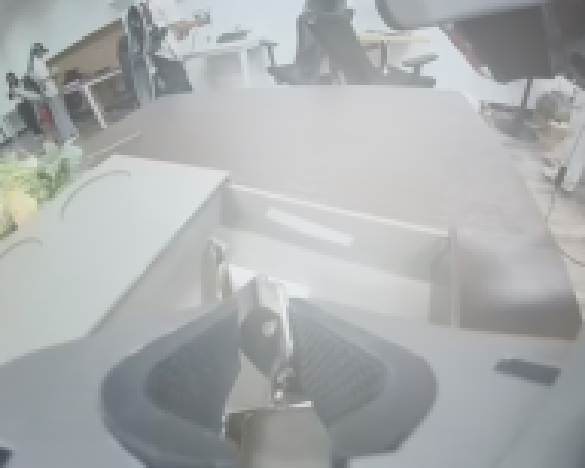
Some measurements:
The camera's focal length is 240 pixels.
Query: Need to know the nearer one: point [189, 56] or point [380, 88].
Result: Point [380, 88]
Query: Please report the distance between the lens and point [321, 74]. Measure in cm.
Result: 162.4 cm
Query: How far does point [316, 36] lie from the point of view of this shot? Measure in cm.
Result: 113.0 cm
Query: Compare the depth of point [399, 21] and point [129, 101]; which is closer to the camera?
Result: Point [399, 21]
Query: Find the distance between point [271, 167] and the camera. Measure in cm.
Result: 28.0 cm
